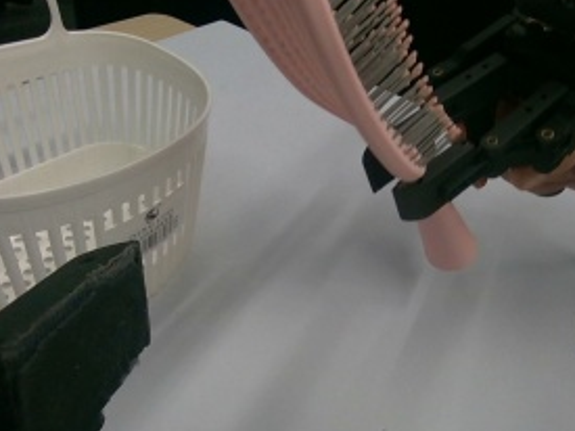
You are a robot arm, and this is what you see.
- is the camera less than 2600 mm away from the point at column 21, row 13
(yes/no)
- yes
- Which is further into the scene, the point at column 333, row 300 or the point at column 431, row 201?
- Measured from the camera, the farther of the point at column 333, row 300 and the point at column 431, row 201 is the point at column 333, row 300.
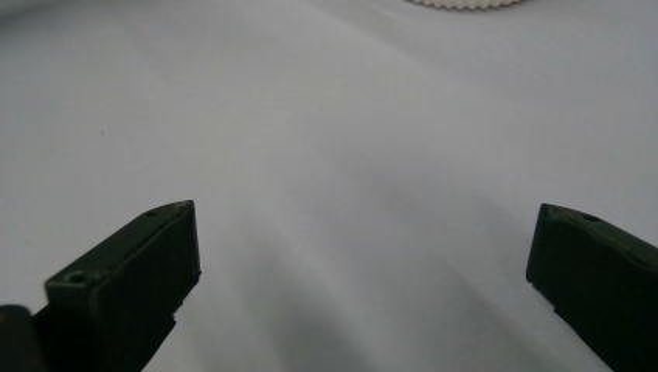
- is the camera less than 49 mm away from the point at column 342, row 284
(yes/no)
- no
